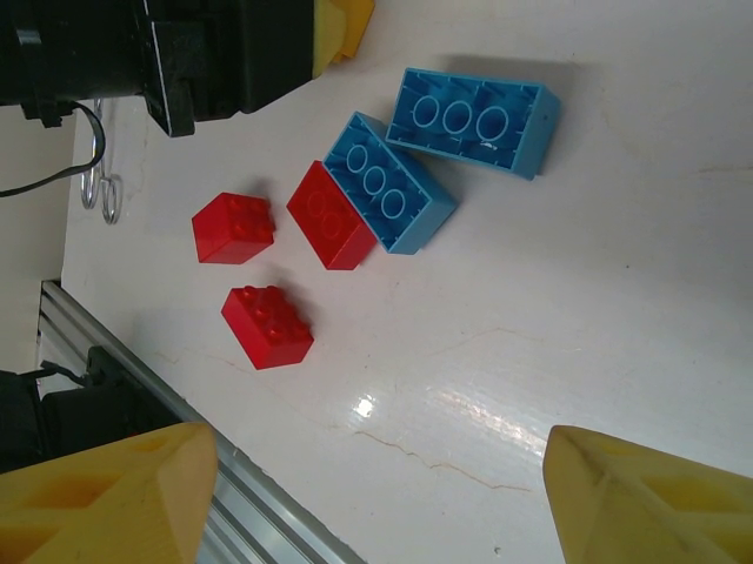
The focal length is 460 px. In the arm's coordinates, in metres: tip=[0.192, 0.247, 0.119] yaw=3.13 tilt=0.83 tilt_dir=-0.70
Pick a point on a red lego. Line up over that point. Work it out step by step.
Red lego: at (322, 212)
Spot straight below the gripper: (562, 376)
Error right in the picture ≈ -0.110 m
Error up in the picture ≈ 0.072 m
Picture right, in the arm's axes = (cos(yaw), sin(yaw)) = (cos(3.13), sin(3.13)) = (-1.000, 0.012)
Picture up, in the arm's axes = (-sin(yaw), cos(yaw)) = (-0.012, -1.000)
Move = error right × picture right + error up × picture up = -0.110 × (-1.000, 0.012) + 0.072 × (-0.012, -1.000) = (0.109, -0.073) m
Target = tip + move = (0.192, 0.247) + (0.109, -0.073) = (0.301, 0.174) m
Length of the move = √(0.109² + (-0.073)²) = 0.131 m
Lined up before the move (within 0.02 m)? 0.131 ≥ 0.02, so no
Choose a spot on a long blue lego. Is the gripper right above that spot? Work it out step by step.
Long blue lego: at (401, 202)
Spot straight below the gripper: (562, 376)
Error right in the picture ≈ -0.064 m
Error up in the picture ≈ 0.071 m
Picture right, in the arm's axes = (cos(yaw), sin(yaw)) = (cos(3.13), sin(3.13)) = (-1.000, 0.012)
Picture up, in the arm's axes = (-sin(yaw), cos(yaw)) = (-0.012, -1.000)
Move = error right × picture right + error up × picture up = -0.064 × (-1.000, 0.012) + 0.071 × (-0.012, -1.000) = (0.063, -0.072) m
Target = tip + move = (0.192, 0.247) + (0.063, -0.072) = (0.255, 0.175) m
Length of the move = √(0.063² + (-0.072)²) = 0.096 m
Lined up (within 0.02 m)? 0.096 ≥ 0.02, so no
